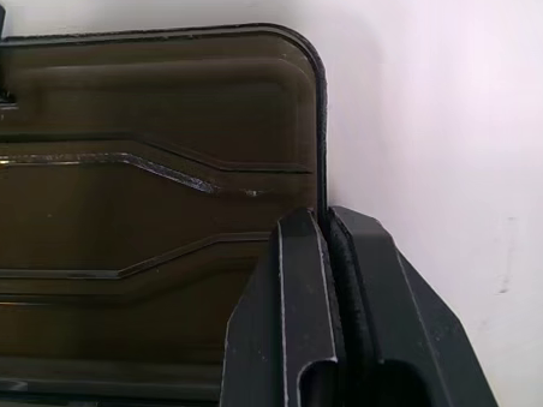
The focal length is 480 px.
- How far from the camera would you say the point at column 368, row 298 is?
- 2.6 inches
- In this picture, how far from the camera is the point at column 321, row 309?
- 2.5 inches
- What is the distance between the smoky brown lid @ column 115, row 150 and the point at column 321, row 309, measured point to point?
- 2.7 inches
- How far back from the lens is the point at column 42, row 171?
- 4.5 inches
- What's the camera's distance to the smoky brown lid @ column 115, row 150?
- 4.4 inches
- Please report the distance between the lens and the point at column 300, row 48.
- 4.3 inches
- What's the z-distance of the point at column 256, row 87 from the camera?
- 4.2 inches
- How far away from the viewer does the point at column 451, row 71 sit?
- 4.5 inches
